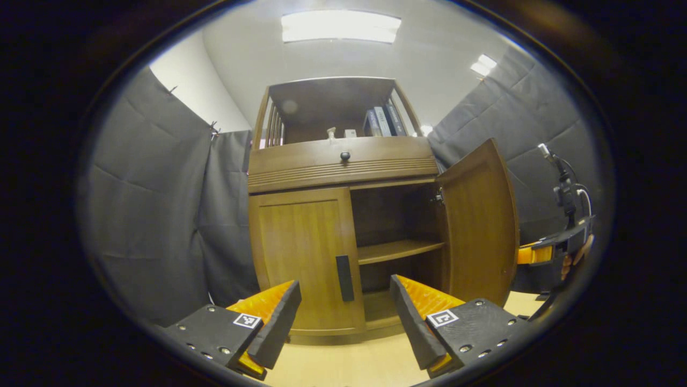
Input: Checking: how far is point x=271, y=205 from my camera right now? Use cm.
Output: roughly 45.2 cm
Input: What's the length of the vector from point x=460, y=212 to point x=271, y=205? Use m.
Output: roughly 0.530 m
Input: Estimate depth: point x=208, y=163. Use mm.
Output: roughly 1040 mm
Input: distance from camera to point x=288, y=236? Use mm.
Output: roughly 437 mm
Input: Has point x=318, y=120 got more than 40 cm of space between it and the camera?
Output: yes
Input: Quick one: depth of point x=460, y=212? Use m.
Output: roughly 0.395 m
